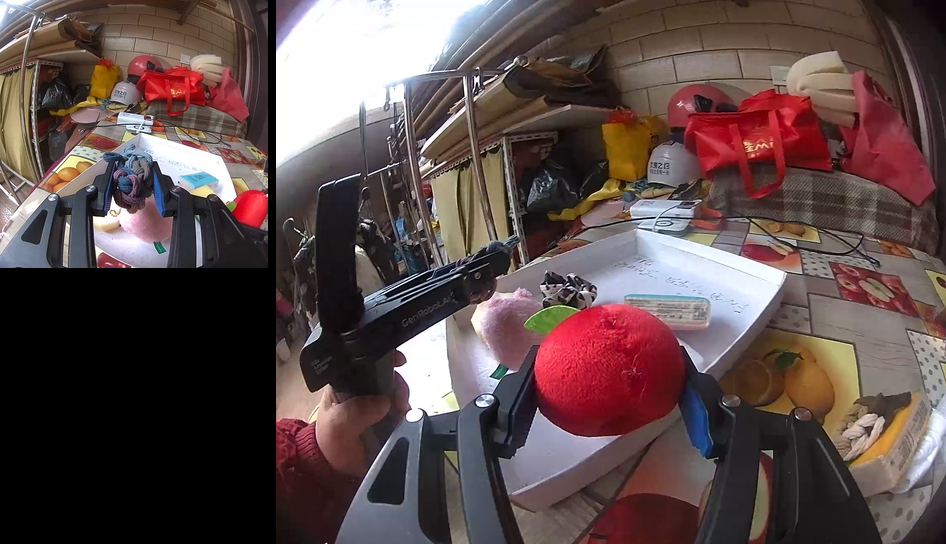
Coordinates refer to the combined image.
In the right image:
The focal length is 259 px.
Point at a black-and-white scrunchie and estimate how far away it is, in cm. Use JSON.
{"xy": [569, 291], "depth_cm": 24.1}
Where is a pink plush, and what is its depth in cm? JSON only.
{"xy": [504, 327], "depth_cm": 20.0}
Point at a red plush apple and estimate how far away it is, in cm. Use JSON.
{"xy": [609, 368], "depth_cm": 8.6}
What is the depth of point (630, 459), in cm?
13.5
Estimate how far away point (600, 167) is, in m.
0.891
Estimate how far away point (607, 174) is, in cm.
91.0
